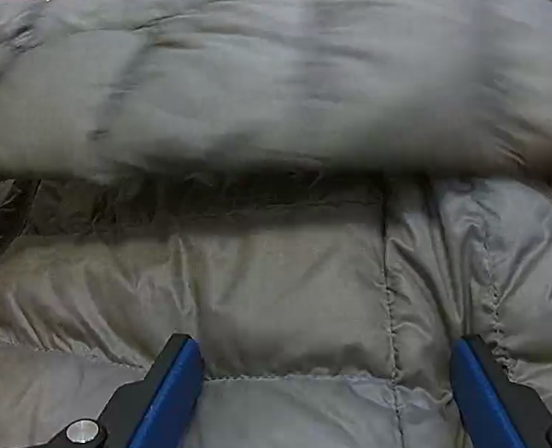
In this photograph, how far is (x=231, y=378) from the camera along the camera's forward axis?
0.123 m

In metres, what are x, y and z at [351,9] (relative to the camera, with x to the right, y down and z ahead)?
(0.025, -0.075, 0.143)

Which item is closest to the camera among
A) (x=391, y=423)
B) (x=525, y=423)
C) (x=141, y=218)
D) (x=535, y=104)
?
(x=525, y=423)

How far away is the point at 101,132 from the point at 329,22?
0.281ft

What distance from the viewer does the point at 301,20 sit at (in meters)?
0.146

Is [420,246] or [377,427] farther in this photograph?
[420,246]

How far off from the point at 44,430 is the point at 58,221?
0.097m

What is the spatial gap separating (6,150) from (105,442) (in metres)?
0.120

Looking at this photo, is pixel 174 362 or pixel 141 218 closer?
pixel 174 362

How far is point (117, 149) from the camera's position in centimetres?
14.1

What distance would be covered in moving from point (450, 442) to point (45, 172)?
0.153 meters

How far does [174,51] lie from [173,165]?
0.144 feet

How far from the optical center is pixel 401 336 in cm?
11.4

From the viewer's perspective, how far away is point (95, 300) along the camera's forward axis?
14.4cm

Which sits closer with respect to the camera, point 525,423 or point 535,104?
point 525,423

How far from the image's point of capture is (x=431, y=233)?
0.413 feet

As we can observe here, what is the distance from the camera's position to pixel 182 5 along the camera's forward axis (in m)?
0.162

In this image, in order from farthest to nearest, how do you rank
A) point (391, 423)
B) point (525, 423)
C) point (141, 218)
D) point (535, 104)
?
1. point (141, 218)
2. point (535, 104)
3. point (391, 423)
4. point (525, 423)

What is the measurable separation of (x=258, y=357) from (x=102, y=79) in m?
0.109

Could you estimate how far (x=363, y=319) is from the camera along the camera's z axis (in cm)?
11.9

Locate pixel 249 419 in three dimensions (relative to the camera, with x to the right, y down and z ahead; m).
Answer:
(-0.008, 0.050, 0.109)

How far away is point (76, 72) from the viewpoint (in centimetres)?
15.1

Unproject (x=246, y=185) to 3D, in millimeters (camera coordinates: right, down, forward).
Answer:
(-11, -14, 166)
